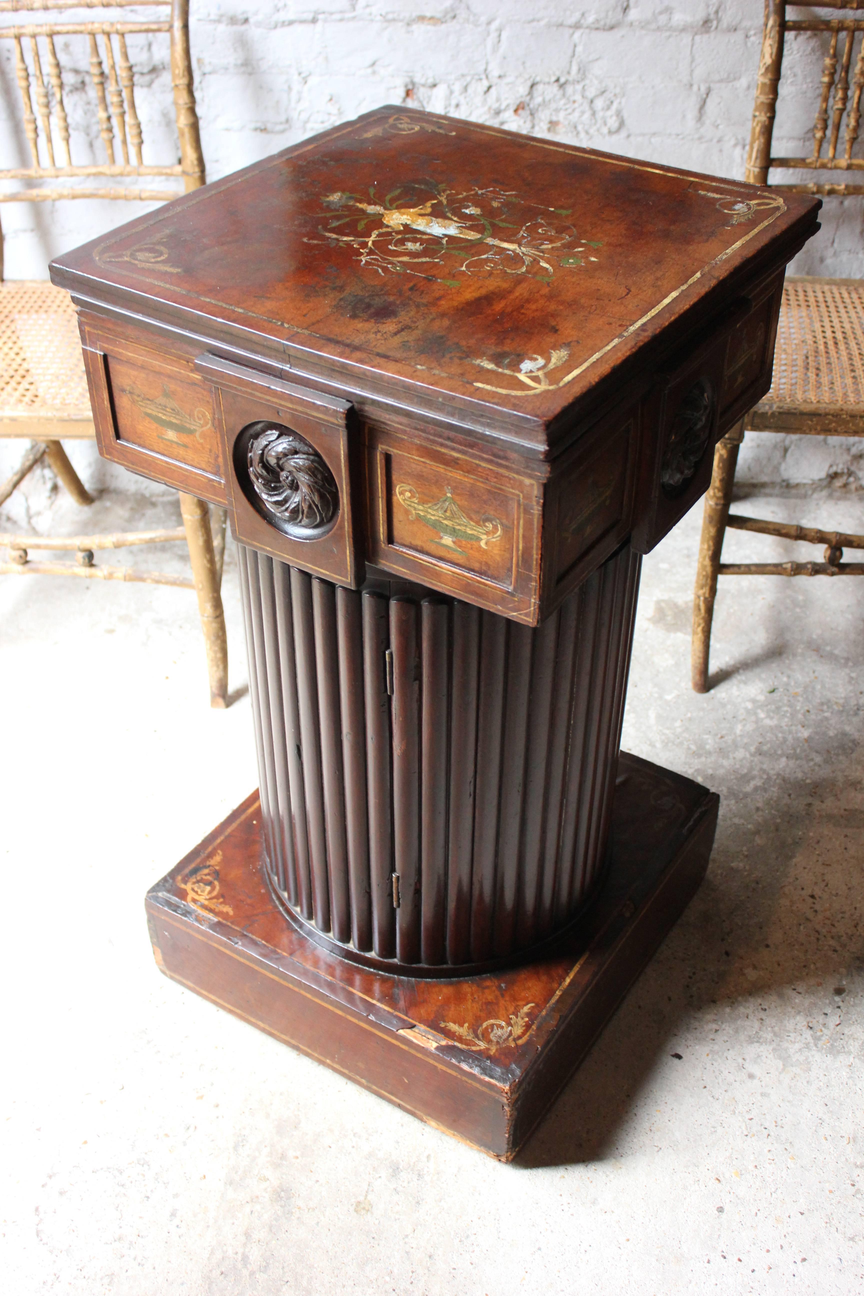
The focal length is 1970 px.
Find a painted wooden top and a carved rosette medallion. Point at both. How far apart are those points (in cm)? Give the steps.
Painted wooden top: at (446, 257), depth ≈ 161.2 cm
Carved rosette medallion: at (688, 437), depth ≈ 160.9 cm
Gap in the image plane ≈ 24.7 cm
Depth gap = 161.2 − 160.9 = 0.3 cm
Distance = √(gap in the image plane² + depth gap²) = √(24.7² + 0.3²) = 24.7 cm
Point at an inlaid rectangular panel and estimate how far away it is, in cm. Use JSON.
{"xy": [452, 522], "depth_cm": 148.3}
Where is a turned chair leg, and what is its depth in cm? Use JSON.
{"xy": [711, 551], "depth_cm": 228.0}
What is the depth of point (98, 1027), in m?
1.952
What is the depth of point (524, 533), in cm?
144.6
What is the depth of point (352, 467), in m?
1.495
